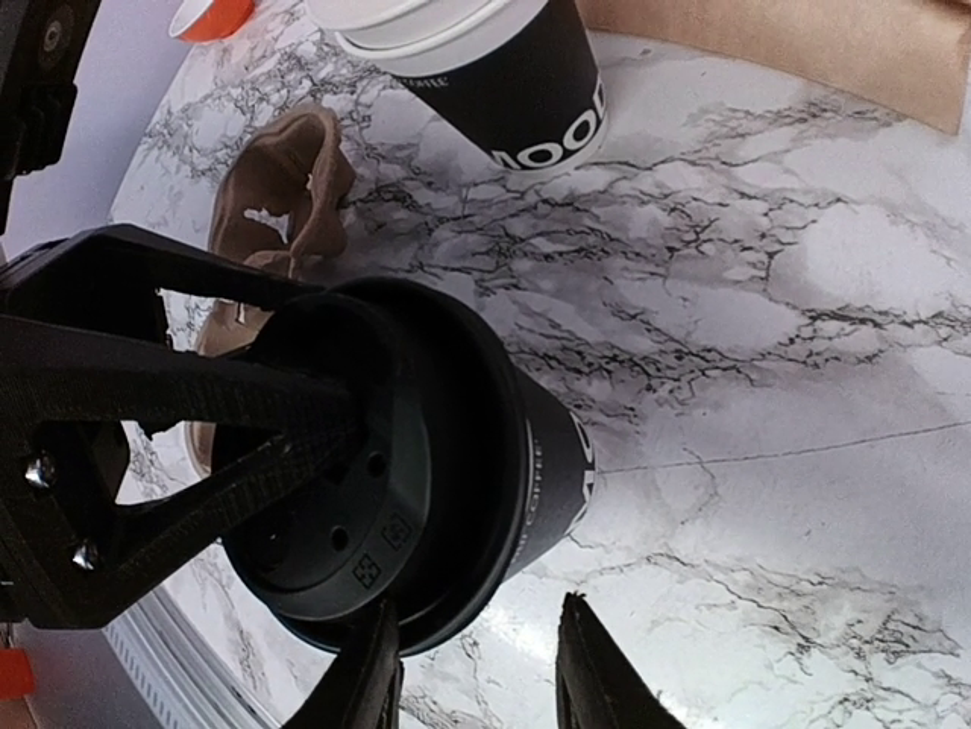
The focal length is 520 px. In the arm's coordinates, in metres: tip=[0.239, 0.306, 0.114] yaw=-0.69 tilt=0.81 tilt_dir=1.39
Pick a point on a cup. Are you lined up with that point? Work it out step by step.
Cup: at (510, 75)
Where the gripper would land if it went straight down: (478, 625)
Offset right in the image: about -0.002 m
Offset up in the image: about 0.159 m
Image right, in the arm's axes = (cos(yaw), sin(yaw)) = (cos(-0.69), sin(-0.69)) = (0.771, -0.637)
Image up, in the arm's axes = (-sin(yaw), cos(yaw)) = (0.637, 0.771)
Move = offset right * image right + offset up * image up = -0.002 * (0.771, -0.637) + 0.159 * (0.637, 0.771) = (0.100, 0.124) m
Target = tip + move = (0.239, 0.306) + (0.100, 0.124) = (0.339, 0.430) m
Length of the move = sqrt(0.100^2 + 0.124^2) = 0.159 m
Lined up (within 0.02 m)? 0.159 >= 0.02, so no
